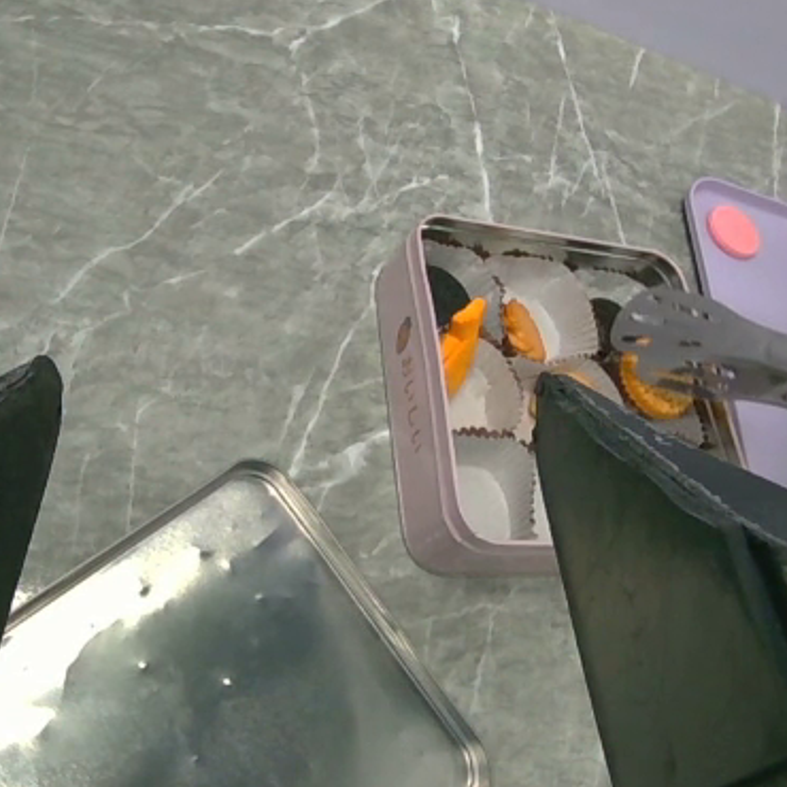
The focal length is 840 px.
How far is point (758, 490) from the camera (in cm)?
9.2
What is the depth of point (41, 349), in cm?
40.2
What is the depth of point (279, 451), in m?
0.418
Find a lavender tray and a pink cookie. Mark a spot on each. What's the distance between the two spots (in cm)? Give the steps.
Lavender tray: pixel (771, 288), depth ~ 61.7 cm
Pink cookie: pixel (734, 230), depth ~ 62.9 cm
Gap across the image ~ 4.9 cm
Depth gap = 62.9 - 61.7 = 1.2 cm
Straight-line distance = sqrt(gap across the image**2 + depth gap**2) = sqrt(4.9**2 + 1.2**2) = 5.0 cm
